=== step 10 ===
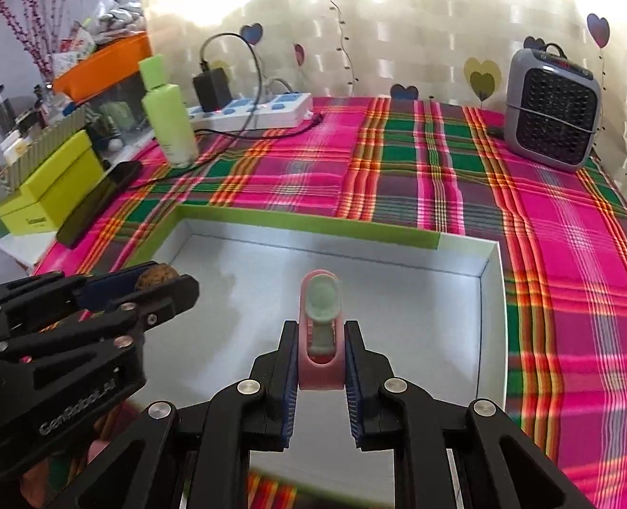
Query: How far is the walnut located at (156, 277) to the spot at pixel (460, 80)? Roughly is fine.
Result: 50 centimetres
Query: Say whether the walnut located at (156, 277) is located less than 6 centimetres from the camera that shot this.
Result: no
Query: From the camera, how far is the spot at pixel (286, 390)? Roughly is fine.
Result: 8 centimetres
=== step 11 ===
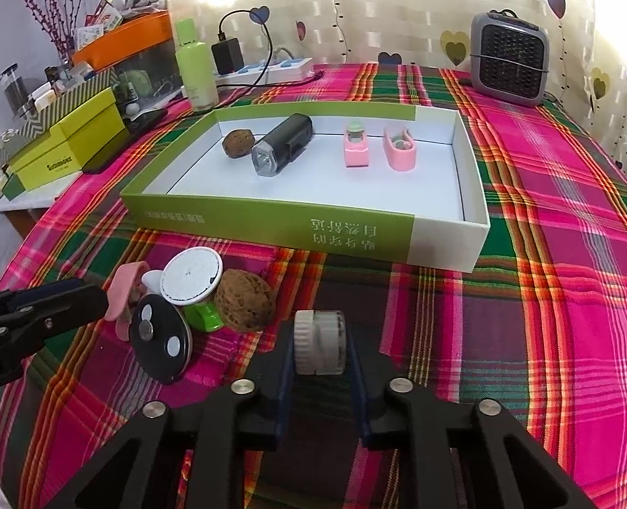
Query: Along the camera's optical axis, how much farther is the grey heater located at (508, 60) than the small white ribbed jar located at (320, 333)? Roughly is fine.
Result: 15 centimetres
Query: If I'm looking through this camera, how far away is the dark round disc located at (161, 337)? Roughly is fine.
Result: 12 centimetres
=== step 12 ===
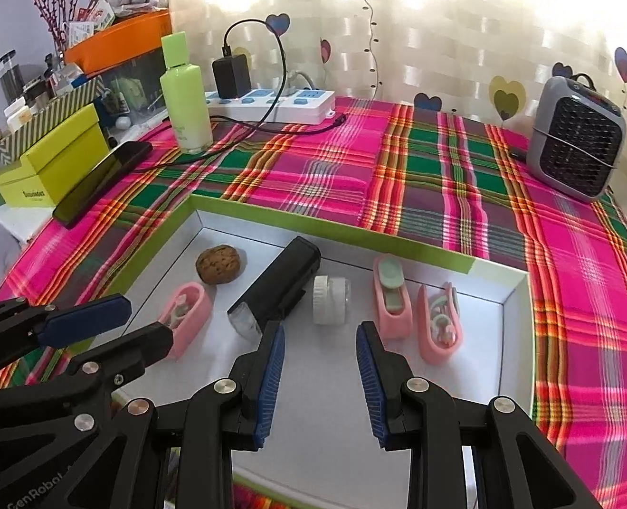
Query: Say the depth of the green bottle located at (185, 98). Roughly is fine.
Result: 28 centimetres
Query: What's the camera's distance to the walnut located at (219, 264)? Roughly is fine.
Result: 18 centimetres
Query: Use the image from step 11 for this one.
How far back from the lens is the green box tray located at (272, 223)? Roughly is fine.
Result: 16 centimetres
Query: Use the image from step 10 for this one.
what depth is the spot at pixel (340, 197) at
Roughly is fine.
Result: 25 centimetres
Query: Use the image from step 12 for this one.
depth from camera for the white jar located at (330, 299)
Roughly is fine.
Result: 15 centimetres
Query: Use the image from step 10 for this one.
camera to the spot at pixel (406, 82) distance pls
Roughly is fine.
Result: 40 centimetres
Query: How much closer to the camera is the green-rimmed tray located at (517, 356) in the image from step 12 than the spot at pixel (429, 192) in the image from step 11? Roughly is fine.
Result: 7 centimetres
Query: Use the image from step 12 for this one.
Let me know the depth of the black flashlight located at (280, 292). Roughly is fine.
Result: 16 centimetres
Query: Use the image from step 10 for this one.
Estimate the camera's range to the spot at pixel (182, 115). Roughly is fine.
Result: 31 centimetres
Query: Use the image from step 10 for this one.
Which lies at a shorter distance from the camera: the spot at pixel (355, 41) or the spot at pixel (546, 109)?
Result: the spot at pixel (546, 109)
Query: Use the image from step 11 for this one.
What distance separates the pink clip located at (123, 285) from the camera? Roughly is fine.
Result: 14 centimetres
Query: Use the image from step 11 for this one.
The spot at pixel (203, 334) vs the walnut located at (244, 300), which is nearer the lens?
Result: the walnut located at (244, 300)
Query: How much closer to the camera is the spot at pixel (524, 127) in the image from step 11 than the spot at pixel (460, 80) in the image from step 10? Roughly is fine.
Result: 12 centimetres
